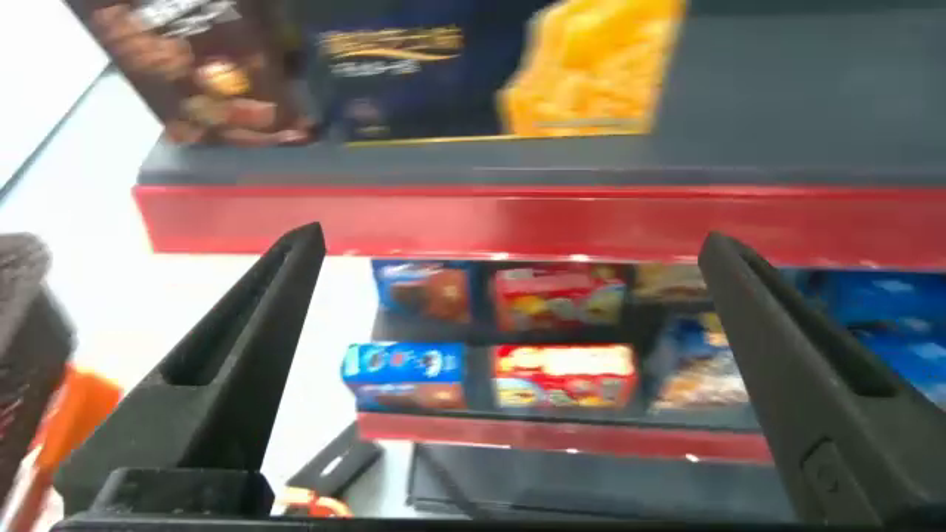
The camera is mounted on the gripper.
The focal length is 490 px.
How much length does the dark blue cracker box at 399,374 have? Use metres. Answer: Approx. 0.126 m.
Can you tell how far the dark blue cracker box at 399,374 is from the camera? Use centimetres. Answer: Approx. 50.1 cm.
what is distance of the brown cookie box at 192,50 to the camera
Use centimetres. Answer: Approx. 20.2 cm.
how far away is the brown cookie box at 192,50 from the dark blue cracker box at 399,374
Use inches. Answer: Approx. 14.2 in.
